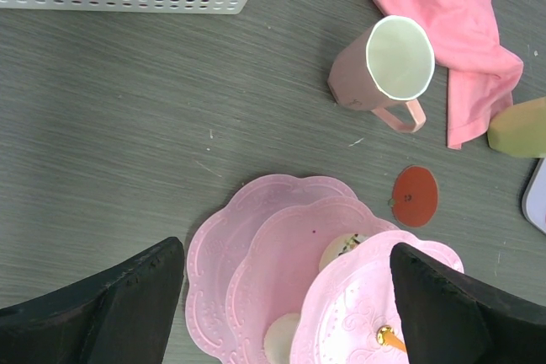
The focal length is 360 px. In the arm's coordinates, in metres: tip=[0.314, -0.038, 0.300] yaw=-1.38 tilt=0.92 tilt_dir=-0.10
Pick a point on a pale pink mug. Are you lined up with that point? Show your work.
Pale pink mug: at (384, 66)
Spot straight below the gripper: (201, 218)
Offset right in the image: about 0.195 m
Offset up in the image: about 0.173 m
Image right, in the arm's axes = (cos(yaw), sin(yaw)) = (cos(-1.38), sin(-1.38)) = (0.190, -0.982)
Image up, in the arm's axes = (-sin(yaw), cos(yaw)) = (0.982, 0.190)
Move = offset right * image right + offset up * image up = 0.195 * (0.190, -0.982) + 0.173 * (0.982, 0.190) = (0.207, -0.159) m
New position = tip + move = (0.314, -0.038) + (0.207, -0.159) = (0.521, -0.197) m
Length of the move = sqrt(0.207^2 + (-0.159)^2) = 0.261 m
Lined up (within 0.02 m)? 0.261 >= 0.02, so no
